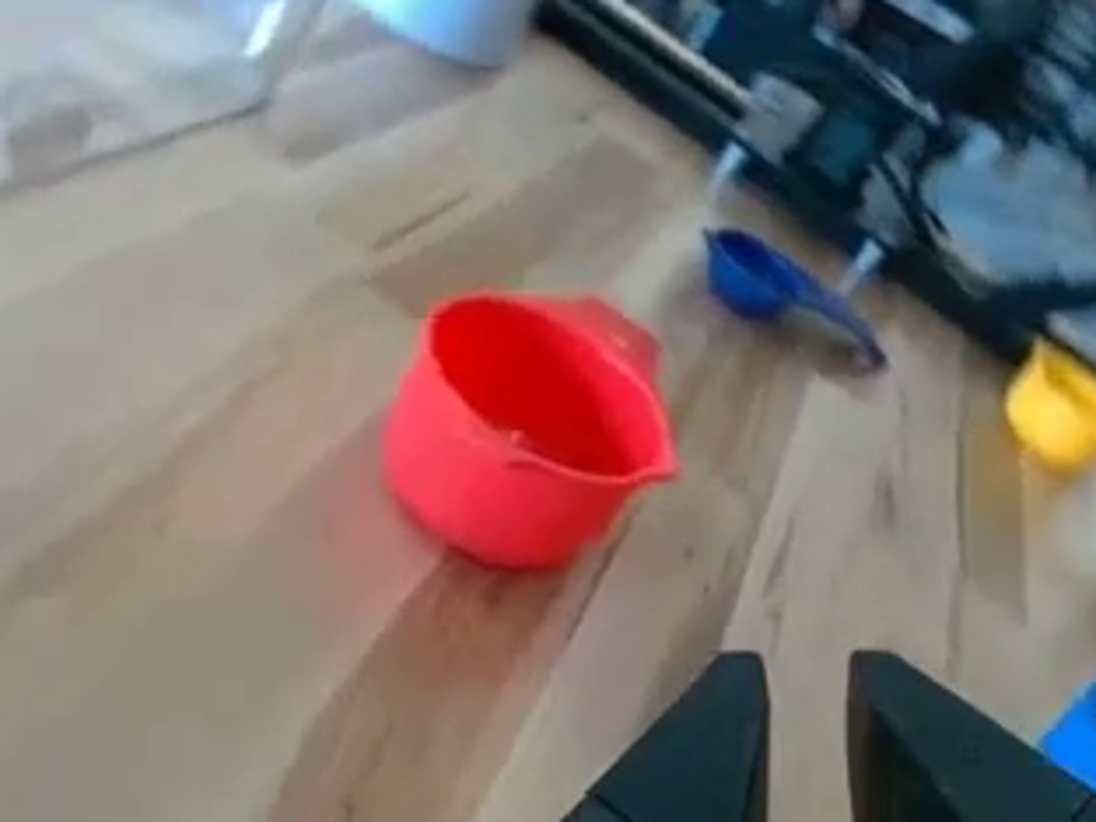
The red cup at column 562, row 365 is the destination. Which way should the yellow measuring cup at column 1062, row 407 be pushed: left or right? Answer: left
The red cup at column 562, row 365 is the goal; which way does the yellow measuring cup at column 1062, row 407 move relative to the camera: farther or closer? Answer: closer
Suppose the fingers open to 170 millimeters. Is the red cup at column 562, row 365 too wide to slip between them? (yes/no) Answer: no
